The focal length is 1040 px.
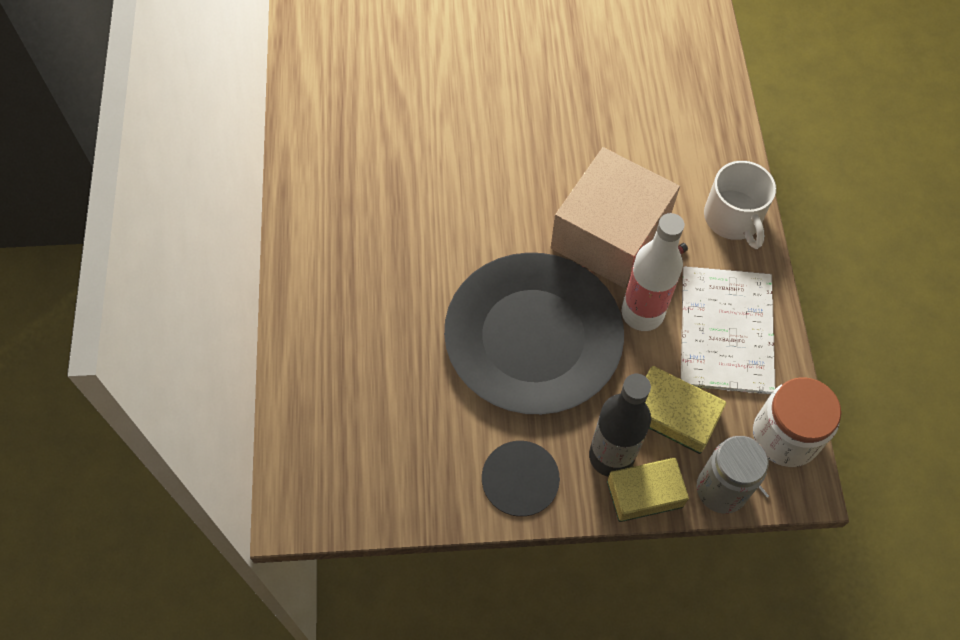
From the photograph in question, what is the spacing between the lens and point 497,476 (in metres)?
1.34

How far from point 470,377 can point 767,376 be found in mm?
398

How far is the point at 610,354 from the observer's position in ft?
4.61

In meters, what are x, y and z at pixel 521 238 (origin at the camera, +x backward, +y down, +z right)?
(-1.505, -0.117, 0.060)

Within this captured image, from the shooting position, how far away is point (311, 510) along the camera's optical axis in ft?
4.34

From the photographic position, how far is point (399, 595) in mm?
1891

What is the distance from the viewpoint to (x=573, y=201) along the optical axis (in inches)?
56.13

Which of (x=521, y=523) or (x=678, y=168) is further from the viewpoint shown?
(x=678, y=168)

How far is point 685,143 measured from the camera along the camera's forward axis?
5.189 feet

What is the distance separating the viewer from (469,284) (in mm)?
1450

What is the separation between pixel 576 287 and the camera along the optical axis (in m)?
1.46

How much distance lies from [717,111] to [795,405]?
536 millimetres

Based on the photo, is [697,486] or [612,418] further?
[697,486]

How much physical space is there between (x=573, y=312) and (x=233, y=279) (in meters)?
0.46

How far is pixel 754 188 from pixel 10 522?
1.46 m

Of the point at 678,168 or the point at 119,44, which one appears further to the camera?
the point at 678,168

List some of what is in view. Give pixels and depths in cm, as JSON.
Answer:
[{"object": "box", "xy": [612, 215], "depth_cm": 141.6}, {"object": "book", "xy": [727, 330], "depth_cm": 143.1}]

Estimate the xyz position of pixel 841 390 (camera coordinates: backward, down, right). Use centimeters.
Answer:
(-207.8, 14.0, 71.9)
